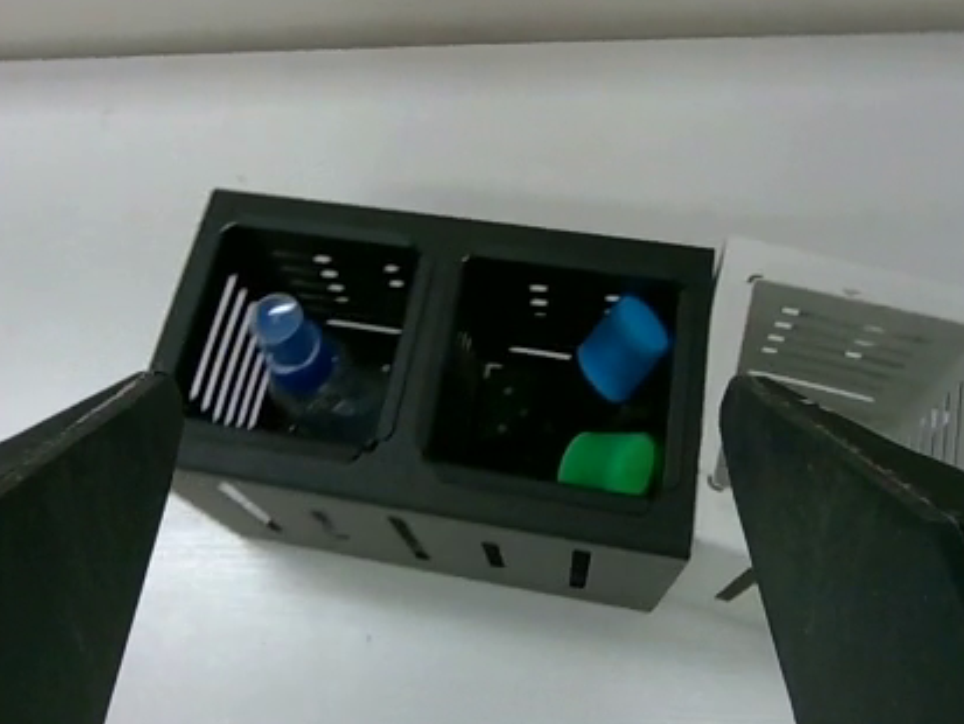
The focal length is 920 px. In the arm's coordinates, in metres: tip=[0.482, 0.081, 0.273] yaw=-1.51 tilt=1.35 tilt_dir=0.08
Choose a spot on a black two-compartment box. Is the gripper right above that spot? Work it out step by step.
Black two-compartment box: pixel (470, 314)
Where the gripper would land: (509, 619)
Error right in the picture ≈ -0.008 m
Error up in the picture ≈ 0.094 m
Picture right, in the arm's axes = (cos(yaw), sin(yaw)) = (cos(-1.51), sin(-1.51)) = (0.061, -0.998)
Picture up, in the arm's axes = (-sin(yaw), cos(yaw)) = (0.998, 0.061)
Move = error right * picture right + error up * picture up = -0.008 * (0.061, -0.998) + 0.094 * (0.998, 0.061) = (0.093, 0.014) m
Target = tip + move = (0.482, 0.081) + (0.093, 0.014) = (0.575, 0.095) m
Distance to move = sqrt(0.093^2 + 0.014^2) = 0.094 m
Lined up (within 0.02 m)? 0.094 >= 0.02, so no
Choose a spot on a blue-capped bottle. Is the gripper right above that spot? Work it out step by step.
Blue-capped bottle: pixel (330, 398)
Where the gripper would land: (509, 619)
Error right in the picture ≈ -0.057 m
Error up in the picture ≈ 0.060 m
Picture right, in the arm's axes = (cos(yaw), sin(yaw)) = (cos(-1.51), sin(-1.51)) = (0.061, -0.998)
Picture up, in the arm's axes = (-sin(yaw), cos(yaw)) = (0.998, 0.061)
Move = error right * picture right + error up * picture up = -0.057 * (0.061, -0.998) + 0.060 * (0.998, 0.061) = (0.056, 0.061) m
Target = tip + move = (0.482, 0.081) + (0.056, 0.061) = (0.538, 0.142) m
Distance to move = sqrt(0.056^2 + 0.061^2) = 0.083 m
Lined up (within 0.02 m)? 0.083 >= 0.02, so no
